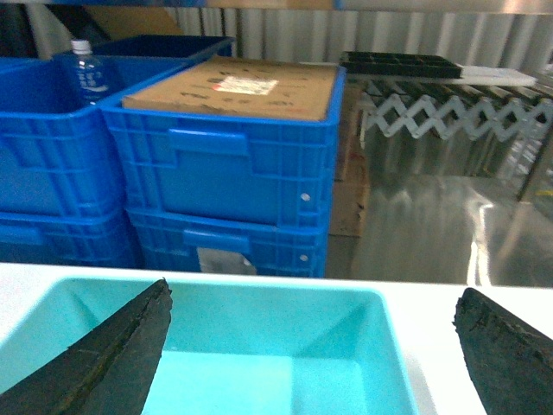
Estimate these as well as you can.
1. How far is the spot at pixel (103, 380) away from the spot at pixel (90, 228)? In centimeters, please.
51.6
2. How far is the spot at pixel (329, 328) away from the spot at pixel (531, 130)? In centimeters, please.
136.7
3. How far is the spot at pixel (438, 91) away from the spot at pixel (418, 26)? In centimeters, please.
54.9
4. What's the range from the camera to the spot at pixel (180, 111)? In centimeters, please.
47.4
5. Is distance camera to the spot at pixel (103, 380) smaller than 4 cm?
No.
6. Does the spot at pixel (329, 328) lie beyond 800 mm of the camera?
No.
